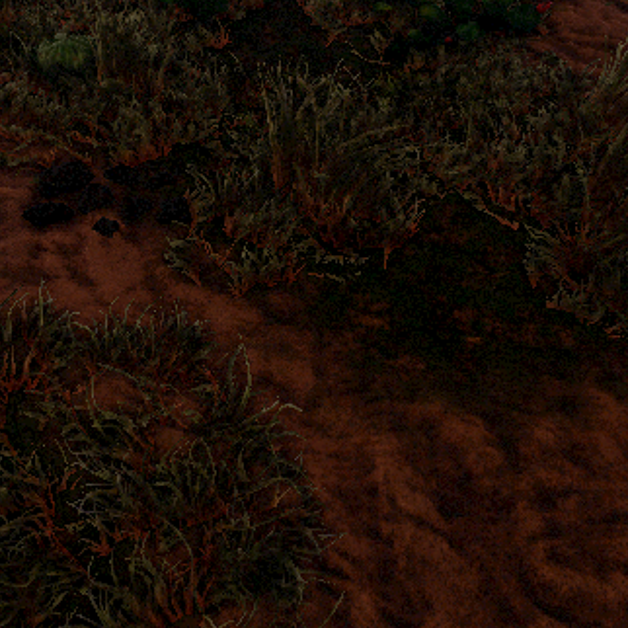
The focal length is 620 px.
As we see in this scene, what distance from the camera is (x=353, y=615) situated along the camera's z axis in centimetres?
151

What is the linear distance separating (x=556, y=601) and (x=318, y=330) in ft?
2.90

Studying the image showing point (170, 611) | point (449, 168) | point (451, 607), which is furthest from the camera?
point (449, 168)

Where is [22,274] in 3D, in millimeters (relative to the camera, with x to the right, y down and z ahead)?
(-1007, -139, 2011)

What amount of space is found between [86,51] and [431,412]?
2188 mm

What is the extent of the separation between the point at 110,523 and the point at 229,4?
293 cm

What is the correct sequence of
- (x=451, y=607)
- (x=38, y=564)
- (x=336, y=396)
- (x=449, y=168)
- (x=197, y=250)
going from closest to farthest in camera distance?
1. (x=38, y=564)
2. (x=451, y=607)
3. (x=336, y=396)
4. (x=197, y=250)
5. (x=449, y=168)

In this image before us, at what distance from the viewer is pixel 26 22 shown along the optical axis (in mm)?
2967

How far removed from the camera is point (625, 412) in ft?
6.49

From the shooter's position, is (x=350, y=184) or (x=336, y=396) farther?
(x=350, y=184)

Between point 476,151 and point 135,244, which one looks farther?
point 476,151

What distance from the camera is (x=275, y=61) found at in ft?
10.4

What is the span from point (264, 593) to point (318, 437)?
0.44m

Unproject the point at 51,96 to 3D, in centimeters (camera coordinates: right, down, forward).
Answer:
(-126, -105, 273)

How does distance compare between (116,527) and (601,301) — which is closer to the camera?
(116,527)

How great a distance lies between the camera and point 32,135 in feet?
8.04

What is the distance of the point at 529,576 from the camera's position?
65.1 inches

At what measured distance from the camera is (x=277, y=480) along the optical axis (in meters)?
1.59

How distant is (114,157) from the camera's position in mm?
2410

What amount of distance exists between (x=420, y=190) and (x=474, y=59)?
45.0 inches

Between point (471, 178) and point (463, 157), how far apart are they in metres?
0.13

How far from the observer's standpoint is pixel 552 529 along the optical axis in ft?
5.69

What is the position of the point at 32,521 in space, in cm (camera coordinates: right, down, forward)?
(-70, 50, 150)
